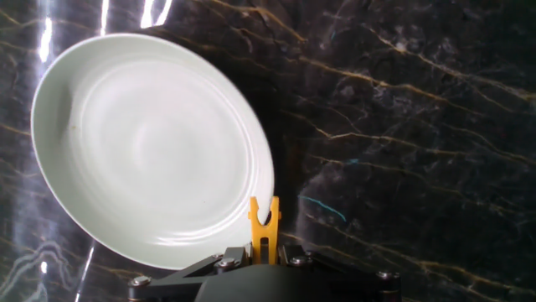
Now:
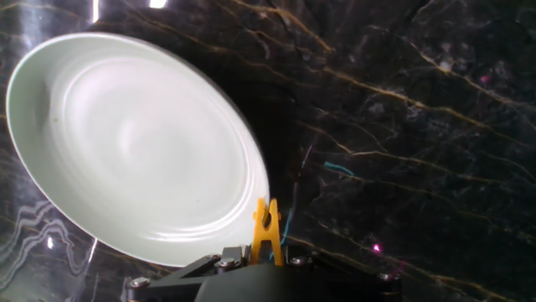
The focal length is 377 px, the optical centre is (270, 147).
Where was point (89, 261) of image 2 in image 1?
[82, 278]
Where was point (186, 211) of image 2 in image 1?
[179, 212]
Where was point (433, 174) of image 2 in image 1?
[404, 151]
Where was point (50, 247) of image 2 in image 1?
[44, 269]
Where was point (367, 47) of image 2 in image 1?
[334, 35]
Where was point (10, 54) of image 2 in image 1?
[24, 67]
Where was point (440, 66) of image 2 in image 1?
[396, 47]
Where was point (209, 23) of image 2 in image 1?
[200, 24]
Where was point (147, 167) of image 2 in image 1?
[144, 168]
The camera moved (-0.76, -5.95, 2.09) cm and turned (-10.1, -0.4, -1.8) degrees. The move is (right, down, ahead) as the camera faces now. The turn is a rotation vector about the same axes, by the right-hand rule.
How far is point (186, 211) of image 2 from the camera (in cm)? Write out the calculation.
In image 1: (179, 212)
Lens distortion: small
Corrected for the turn = (179, 212) rotated by (10.1, 0.4, 1.8) degrees = (182, 142)
Shift in y = 142 - 211 = -69 px
Pixels from centre = 142 - 147 = -5 px
Depth = (focal length * move down - pixels from centre * move ahead) / shift = (377 * (-5.95) - (-5) * 2.09) / (-69) = (-2243.15 - (-10.45)) / (-69) = -2232.7 / (-69) = 32.4 cm
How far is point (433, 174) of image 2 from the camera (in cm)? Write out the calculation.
In image 1: (404, 151)
Lens distortion: small
Corrected for the turn = (404, 151) rotated by (10.1, 0.4, 1.8) degrees = (410, 88)
Shift in y = 88 - 174 = -86 px
Pixels from centre = 88 - 147 = -59 px
Depth = (focal length * move down - pixels from centre * move ahead) / shift = (377 * (-5.95) - (-59) * 2.09) / (-86) = (-2243.15 - (-123.31)) / (-86) = -2119.84 / (-86) = 24.6 cm
